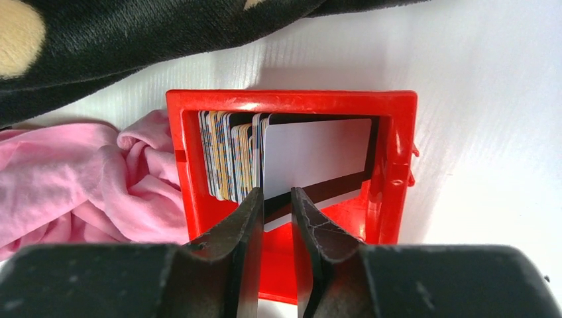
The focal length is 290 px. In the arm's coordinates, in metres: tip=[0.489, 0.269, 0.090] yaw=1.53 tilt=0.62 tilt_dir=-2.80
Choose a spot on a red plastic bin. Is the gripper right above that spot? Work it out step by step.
Red plastic bin: at (383, 207)
Going straight down, the gripper lands at: (276, 192)
Error right in the picture ~ 0.054 m
Error up in the picture ~ -0.006 m
Picture right, in the arm's axes = (cos(yaw), sin(yaw)) = (cos(1.53), sin(1.53)) = (0.041, 0.999)
Picture up, in the arm's axes = (-sin(yaw), cos(yaw)) = (-0.999, 0.041)
Move = error right * picture right + error up * picture up = 0.054 * (0.041, 0.999) + (-0.006) * (-0.999, 0.041) = (0.008, 0.054) m
New position = tip + move = (0.489, 0.269) + (0.008, 0.054) = (0.497, 0.323) m
Length of the move = sqrt(0.008**2 + 0.054**2) = 0.055 m
Lined up (within 0.02 m)? 0.055 >= 0.02, so no
